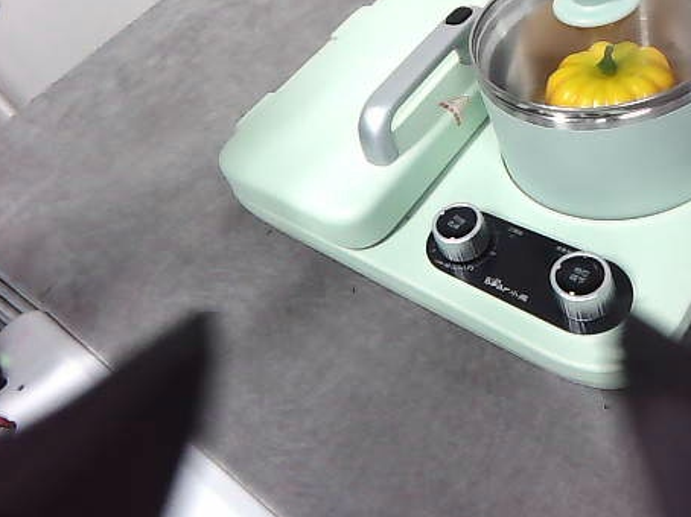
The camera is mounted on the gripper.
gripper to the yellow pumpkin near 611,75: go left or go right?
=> right
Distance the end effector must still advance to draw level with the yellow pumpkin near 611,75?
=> 31.5 cm
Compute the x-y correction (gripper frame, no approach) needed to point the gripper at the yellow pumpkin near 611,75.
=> right: 12.5 cm / down: 3.2 cm
